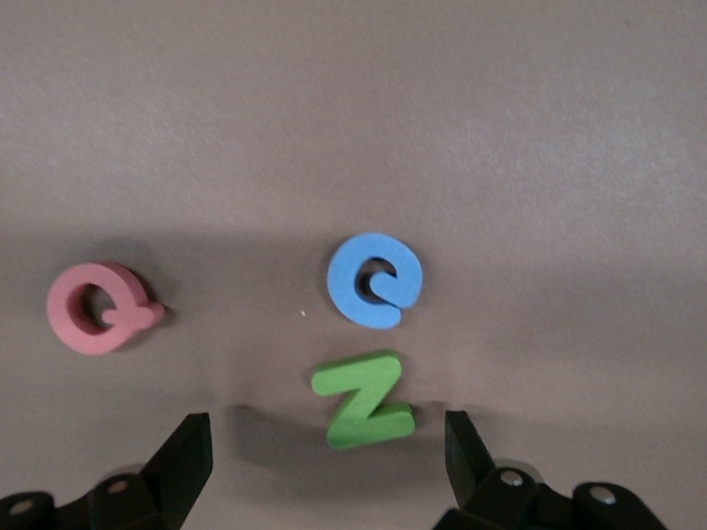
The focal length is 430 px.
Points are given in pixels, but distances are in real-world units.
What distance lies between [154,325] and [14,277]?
5.7cm

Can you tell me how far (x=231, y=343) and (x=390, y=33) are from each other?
12.3 centimetres

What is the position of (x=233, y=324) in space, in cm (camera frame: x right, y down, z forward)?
(-4.5, 2.1, 15.7)

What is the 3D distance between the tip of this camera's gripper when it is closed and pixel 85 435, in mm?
95

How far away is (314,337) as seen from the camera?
0.16m

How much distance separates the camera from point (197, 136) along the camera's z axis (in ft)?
0.49

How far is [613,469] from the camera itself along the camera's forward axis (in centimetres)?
15.4

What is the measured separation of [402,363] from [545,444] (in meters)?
0.06

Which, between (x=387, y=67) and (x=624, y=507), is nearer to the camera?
(x=624, y=507)

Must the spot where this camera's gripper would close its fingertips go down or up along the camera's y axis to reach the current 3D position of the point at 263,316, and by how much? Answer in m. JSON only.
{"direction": "up", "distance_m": 0.042}

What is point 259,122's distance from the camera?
5.86 inches

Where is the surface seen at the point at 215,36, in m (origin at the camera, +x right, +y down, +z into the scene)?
(-0.048, -0.080, 0.147)

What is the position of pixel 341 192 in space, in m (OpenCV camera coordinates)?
(-0.005, -0.026, 0.150)

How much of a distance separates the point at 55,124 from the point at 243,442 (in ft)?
0.45

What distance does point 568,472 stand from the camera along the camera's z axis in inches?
6.10

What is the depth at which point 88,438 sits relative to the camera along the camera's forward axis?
0.17 meters

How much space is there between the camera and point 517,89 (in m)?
0.14

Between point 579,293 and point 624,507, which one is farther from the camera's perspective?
point 579,293

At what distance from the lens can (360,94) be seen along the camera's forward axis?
0.15m

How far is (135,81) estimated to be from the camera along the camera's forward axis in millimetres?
150

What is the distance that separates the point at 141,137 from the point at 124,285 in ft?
0.17

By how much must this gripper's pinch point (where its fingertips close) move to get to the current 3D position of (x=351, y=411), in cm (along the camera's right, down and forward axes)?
(0.9, -0.9, -1.4)

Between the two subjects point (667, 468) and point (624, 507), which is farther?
point (667, 468)

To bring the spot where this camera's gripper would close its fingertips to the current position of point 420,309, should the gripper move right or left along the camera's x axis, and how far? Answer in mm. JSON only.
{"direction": "right", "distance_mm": 34}

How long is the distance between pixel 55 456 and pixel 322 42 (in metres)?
0.19
